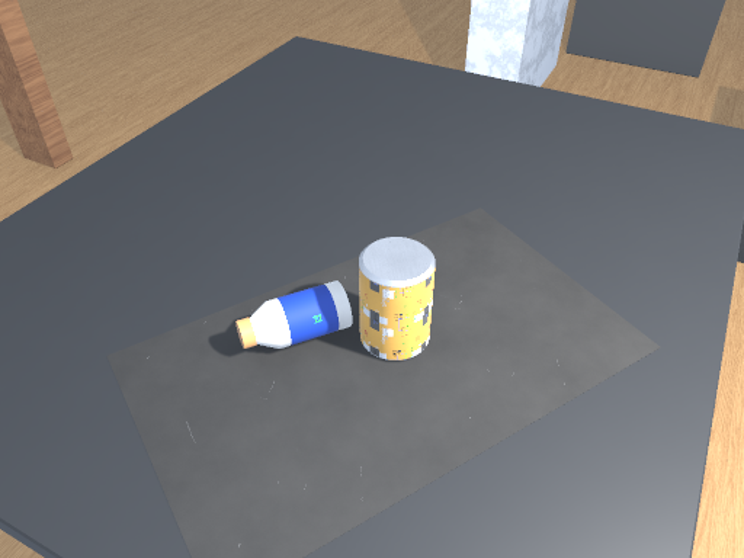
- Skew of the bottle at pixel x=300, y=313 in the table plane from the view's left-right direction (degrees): 24
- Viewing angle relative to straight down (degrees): 48
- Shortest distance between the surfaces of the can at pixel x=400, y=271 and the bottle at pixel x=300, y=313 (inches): 0.3
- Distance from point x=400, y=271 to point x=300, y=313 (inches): 4.7
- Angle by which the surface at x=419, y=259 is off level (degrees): 0
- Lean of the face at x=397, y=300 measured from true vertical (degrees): 0
